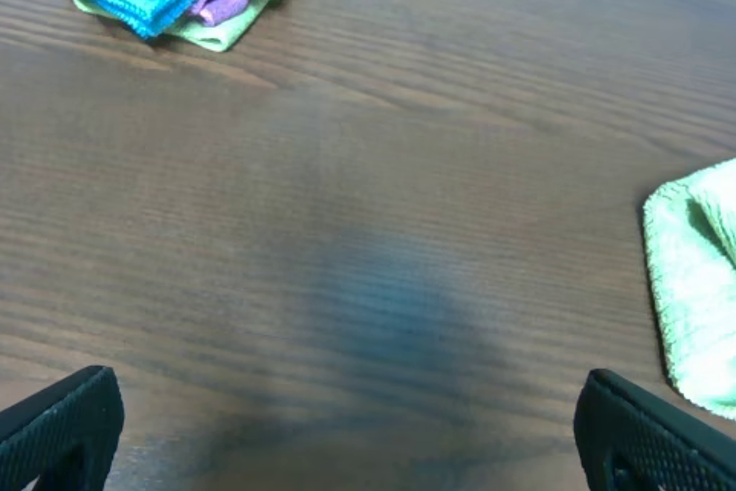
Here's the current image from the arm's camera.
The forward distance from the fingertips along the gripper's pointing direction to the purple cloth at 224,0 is 10 in.
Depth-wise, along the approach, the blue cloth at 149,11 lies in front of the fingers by 8 in.
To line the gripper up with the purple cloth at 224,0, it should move 3 in left and 2 in up.
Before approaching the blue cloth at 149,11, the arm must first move 4 in left and 2 in up.
